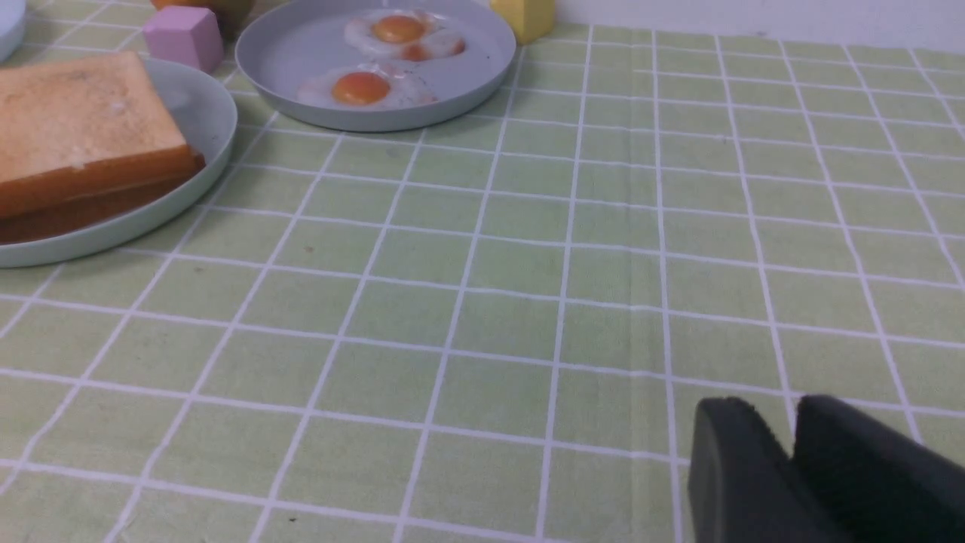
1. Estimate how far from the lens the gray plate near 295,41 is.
~491 mm
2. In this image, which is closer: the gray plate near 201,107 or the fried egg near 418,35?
The gray plate
